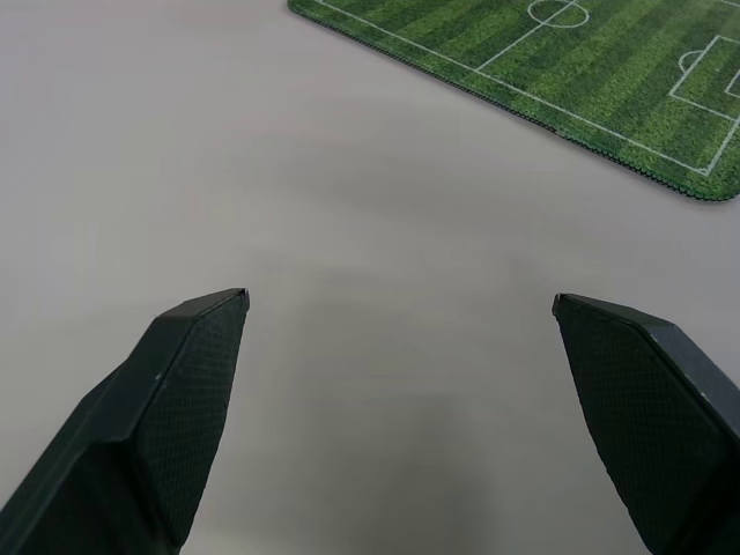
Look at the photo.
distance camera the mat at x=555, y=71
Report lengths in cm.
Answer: 21.2 centimeters
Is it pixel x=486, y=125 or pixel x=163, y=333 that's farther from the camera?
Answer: Pixel x=486, y=125
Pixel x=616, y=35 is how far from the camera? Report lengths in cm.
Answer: 23.7 centimeters
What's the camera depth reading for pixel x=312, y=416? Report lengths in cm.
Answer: 11.2 centimeters
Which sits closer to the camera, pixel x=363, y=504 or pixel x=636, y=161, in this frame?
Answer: Pixel x=363, y=504
